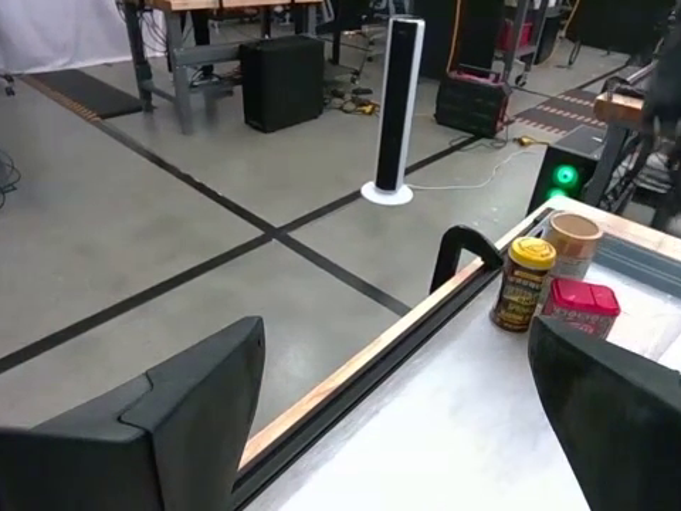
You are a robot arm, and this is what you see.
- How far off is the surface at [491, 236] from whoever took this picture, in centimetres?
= 237.6
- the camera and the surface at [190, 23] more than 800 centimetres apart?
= No.
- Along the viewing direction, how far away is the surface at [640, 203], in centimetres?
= 240.4
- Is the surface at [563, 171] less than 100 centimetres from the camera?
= No.
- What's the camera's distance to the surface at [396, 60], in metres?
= 2.192
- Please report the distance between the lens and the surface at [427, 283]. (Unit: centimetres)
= 201.7
